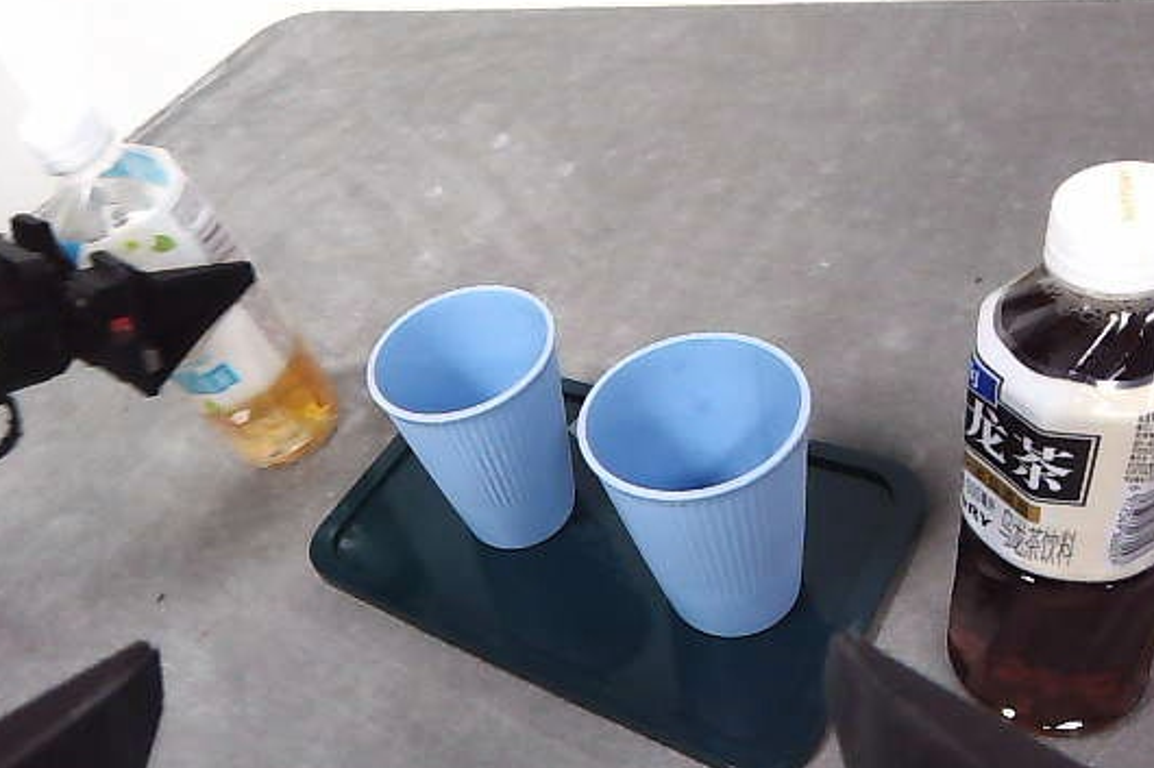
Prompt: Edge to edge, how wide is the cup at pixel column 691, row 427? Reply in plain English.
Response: Just about 7.3 centimeters.

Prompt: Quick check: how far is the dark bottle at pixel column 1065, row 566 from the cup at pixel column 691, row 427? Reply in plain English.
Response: ~15.5 centimeters

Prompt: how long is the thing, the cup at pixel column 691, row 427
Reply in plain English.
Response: About 11.6 centimeters.

